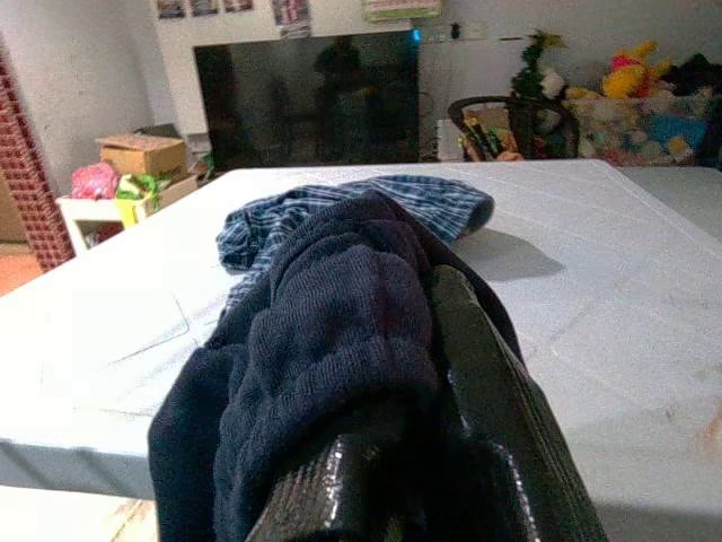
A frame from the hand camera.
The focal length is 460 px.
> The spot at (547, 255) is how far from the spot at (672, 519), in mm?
Approx. 315 millimeters.
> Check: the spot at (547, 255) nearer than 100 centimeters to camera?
Yep.
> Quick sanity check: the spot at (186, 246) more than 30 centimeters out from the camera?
Yep.
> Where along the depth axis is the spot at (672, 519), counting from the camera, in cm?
Approx. 24.2 centimeters.
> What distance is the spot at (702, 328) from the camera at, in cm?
Approx. 38.4 centimeters.
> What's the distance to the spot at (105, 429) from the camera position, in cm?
Approx. 29.5 centimeters.
